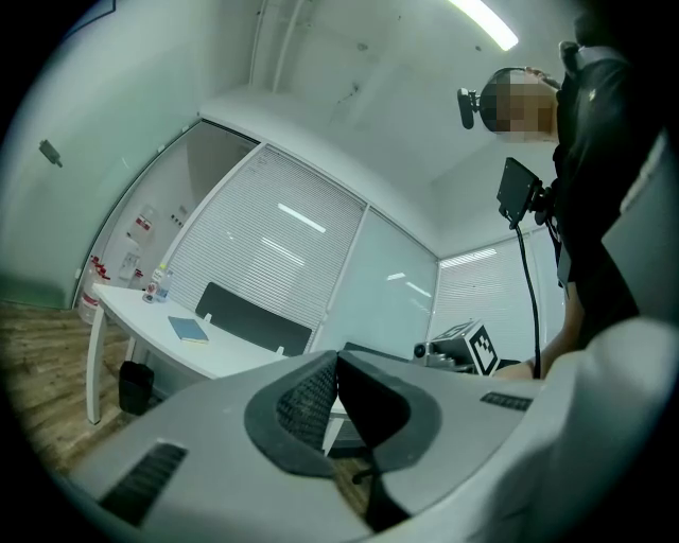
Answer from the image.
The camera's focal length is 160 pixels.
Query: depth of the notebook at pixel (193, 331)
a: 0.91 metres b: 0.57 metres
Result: b
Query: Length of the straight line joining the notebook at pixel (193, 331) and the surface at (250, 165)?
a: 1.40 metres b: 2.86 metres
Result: a
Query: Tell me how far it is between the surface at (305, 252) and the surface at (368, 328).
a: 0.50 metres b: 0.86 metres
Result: b
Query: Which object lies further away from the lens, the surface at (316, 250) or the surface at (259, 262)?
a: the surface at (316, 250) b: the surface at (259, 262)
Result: a
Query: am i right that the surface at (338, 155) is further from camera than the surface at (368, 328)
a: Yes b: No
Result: a
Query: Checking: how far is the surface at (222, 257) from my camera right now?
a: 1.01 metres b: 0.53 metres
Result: a
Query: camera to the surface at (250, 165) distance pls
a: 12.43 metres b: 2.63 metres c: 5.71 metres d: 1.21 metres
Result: d
